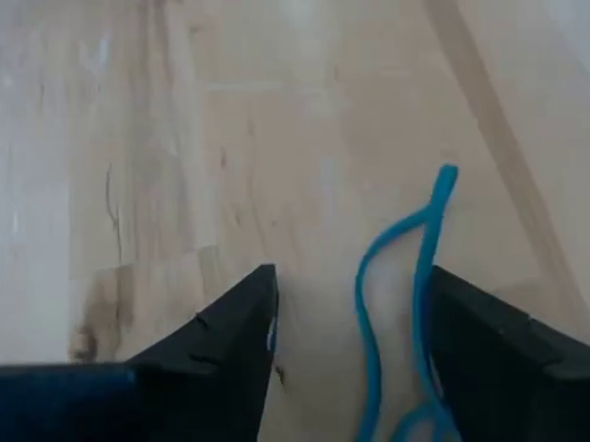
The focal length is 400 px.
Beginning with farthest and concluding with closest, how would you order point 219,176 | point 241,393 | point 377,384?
1. point 219,176
2. point 377,384
3. point 241,393

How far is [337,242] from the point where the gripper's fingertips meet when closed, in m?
0.015

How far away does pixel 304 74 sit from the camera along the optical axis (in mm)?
138

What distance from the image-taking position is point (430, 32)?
13.9 centimetres

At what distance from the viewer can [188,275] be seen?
11.6cm

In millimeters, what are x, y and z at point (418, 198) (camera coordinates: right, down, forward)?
(37, -7, 117)

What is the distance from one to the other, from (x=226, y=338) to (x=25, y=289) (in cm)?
8.5

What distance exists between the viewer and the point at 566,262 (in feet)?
0.348

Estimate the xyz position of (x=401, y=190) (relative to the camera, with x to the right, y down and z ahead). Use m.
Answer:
(0.032, -0.009, 0.119)

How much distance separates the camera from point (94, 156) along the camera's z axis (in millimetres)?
134

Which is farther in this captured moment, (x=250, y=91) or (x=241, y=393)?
(x=250, y=91)

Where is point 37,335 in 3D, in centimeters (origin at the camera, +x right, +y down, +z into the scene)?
(-7.1, 3.2, 11.4)

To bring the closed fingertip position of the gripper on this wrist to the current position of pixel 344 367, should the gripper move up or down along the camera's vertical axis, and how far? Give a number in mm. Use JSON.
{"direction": "down", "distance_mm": 20}

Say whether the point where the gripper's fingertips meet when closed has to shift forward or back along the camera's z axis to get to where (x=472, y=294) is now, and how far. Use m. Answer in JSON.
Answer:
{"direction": "back", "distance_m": 0.024}

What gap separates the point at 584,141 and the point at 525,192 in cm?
2.7

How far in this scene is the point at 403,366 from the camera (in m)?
0.101

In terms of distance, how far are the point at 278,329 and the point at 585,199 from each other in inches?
3.82

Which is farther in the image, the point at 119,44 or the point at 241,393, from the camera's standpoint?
the point at 119,44

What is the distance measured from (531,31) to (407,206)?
3.27 inches

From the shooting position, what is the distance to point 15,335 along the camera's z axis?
115 millimetres

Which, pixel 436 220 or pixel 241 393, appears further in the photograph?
pixel 436 220

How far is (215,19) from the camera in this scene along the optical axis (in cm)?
15.1

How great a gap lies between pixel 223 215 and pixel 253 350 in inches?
2.15

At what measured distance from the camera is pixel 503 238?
11.0 cm

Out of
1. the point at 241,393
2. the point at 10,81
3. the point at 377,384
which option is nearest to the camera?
the point at 241,393

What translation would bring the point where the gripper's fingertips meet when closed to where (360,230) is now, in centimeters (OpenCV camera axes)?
(0.2, -1.5, 0.7)
